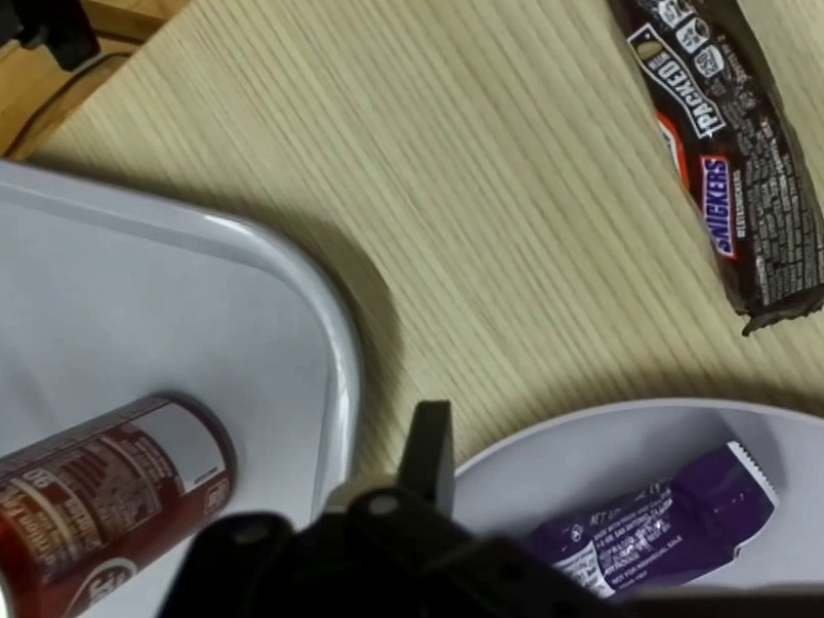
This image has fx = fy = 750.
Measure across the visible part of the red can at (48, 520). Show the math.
Real size ≈ 5.4 cm
Endpoints: (19, 451), (85, 608)
Size in pixels = √((85 − 19)² + (608 − 451)²) = 170 px
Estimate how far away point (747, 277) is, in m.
0.210
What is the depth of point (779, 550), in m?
0.254
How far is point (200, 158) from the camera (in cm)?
27.9
